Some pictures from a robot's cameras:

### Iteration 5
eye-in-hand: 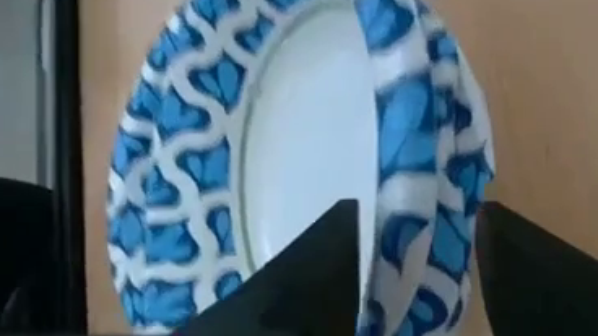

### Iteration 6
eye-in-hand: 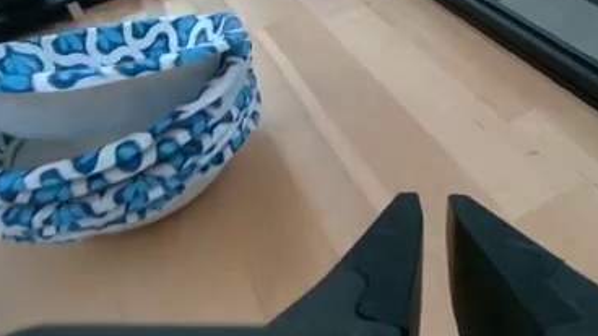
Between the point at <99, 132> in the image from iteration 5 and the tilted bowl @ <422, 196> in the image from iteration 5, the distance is 30.2 cm.
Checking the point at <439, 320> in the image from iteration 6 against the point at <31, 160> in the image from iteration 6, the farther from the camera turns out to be the point at <31, 160> in the image from iteration 6.
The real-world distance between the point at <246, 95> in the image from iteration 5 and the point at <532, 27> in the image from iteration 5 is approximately 11.7 cm.
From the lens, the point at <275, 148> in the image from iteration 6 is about 36.9 cm away.
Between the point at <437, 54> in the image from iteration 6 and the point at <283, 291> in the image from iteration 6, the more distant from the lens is the point at <437, 54> in the image from iteration 6.
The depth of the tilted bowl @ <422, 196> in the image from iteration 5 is 9.5 cm.
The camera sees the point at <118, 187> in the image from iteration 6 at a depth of 28.9 cm.
